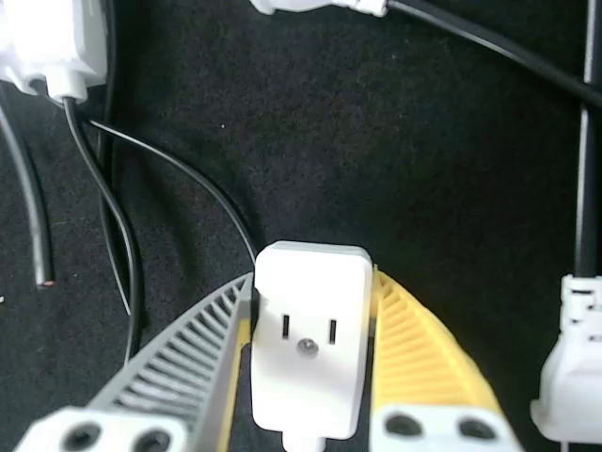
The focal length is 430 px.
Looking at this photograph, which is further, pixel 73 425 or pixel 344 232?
pixel 344 232

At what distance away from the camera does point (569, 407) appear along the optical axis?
109 millimetres

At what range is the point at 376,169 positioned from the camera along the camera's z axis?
12.3 cm

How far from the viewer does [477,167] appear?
0.115 metres

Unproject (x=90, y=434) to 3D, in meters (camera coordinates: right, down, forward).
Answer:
(-0.033, 0.036, 0.072)

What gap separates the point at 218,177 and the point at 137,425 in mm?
81

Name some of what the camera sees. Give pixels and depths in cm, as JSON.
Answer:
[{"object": "white outlet socket", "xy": [309, 358], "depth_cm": 11.3}]

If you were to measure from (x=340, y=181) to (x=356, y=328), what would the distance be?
42 mm

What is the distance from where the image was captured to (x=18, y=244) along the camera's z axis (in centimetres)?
16.1

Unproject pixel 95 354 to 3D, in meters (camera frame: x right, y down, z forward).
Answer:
(-0.070, 0.048, 0.154)

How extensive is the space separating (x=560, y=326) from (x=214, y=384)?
8.9 centimetres

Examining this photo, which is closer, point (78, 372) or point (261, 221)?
point (261, 221)

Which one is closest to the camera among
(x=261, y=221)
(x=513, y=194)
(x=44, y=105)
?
(x=513, y=194)

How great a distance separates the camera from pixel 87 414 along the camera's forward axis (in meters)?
0.073

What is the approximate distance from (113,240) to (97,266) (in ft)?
0.041

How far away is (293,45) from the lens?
12.8 cm

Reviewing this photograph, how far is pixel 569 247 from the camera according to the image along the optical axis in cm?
11.0

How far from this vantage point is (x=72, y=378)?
0.516 ft
